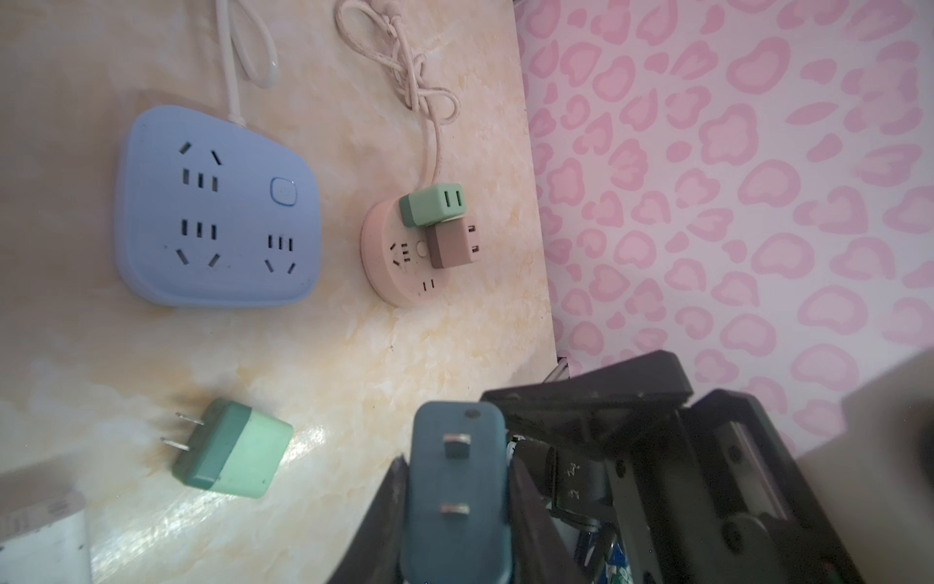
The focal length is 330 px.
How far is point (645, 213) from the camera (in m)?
0.61
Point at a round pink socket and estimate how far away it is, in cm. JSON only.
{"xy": [404, 252], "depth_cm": 29.6}
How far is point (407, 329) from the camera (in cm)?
33.2
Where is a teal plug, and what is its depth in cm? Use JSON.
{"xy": [455, 521], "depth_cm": 7.9}
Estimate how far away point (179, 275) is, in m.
0.16
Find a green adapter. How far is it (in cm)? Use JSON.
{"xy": [433, 201], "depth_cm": 27.2}
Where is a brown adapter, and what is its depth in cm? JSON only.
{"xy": [455, 243], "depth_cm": 30.4}
